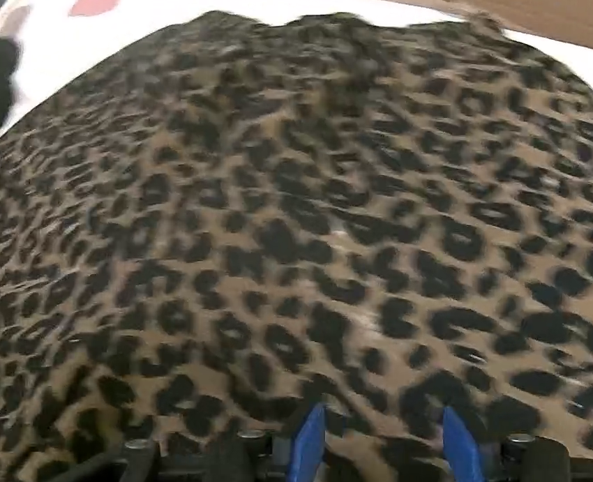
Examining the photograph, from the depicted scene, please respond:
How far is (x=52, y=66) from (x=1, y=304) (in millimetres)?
349

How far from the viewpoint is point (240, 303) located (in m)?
0.232

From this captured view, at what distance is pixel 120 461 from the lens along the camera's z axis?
80 millimetres

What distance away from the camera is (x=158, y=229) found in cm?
27.9

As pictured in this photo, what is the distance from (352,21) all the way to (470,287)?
0.248 metres

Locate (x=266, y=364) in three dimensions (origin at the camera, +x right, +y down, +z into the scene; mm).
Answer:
(-13, 50, 209)

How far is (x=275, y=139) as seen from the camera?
0.297 meters

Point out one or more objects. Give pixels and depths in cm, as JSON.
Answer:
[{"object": "leopard-print skirt", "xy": [364, 208], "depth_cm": 26.7}]

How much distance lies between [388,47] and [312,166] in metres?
0.122

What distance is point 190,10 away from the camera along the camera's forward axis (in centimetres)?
53.8

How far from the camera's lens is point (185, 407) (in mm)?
204

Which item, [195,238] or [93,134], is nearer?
[195,238]

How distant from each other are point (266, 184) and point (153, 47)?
0.253 meters

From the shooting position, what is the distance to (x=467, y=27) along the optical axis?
0.373 meters

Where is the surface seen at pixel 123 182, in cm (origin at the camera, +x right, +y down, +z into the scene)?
(-10.8, -3.7, 30.9)

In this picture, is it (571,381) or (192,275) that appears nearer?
(571,381)

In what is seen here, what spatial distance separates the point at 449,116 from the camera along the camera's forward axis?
0.993ft

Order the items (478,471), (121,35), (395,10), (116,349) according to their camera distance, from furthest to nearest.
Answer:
(121,35) > (395,10) > (116,349) > (478,471)
